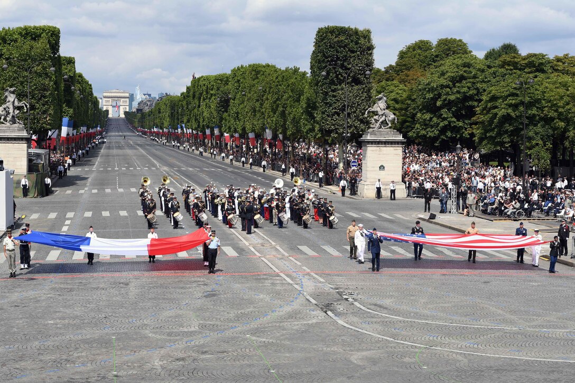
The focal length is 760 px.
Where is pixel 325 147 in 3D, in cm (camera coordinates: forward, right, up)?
(7512, 373, 438)

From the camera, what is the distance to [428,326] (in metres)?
18.6

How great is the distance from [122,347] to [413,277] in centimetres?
1228

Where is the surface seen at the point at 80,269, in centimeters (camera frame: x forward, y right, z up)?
(2712, -739, -277)

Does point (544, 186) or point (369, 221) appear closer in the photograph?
point (369, 221)

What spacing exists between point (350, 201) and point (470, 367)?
4202 centimetres

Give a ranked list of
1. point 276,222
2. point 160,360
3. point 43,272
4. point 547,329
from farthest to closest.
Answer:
point 276,222, point 43,272, point 547,329, point 160,360

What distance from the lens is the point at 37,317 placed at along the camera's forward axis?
19188 millimetres

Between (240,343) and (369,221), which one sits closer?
(240,343)

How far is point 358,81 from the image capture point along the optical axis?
72.6m

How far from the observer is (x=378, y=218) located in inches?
1758

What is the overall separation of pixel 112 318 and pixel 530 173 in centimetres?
6375

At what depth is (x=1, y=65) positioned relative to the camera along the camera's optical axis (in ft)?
231

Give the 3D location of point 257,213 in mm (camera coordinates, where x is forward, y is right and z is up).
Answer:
(39656, -1556, -1129)

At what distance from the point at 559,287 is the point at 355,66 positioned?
4946 cm

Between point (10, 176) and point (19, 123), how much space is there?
2374 cm

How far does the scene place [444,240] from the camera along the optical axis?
29.0 metres

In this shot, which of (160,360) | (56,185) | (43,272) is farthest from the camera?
(56,185)

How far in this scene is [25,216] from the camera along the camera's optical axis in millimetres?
44250

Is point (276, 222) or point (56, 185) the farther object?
point (56, 185)

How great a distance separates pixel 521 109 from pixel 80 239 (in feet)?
171

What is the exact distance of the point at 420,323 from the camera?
1900 cm

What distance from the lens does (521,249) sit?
29.9 meters
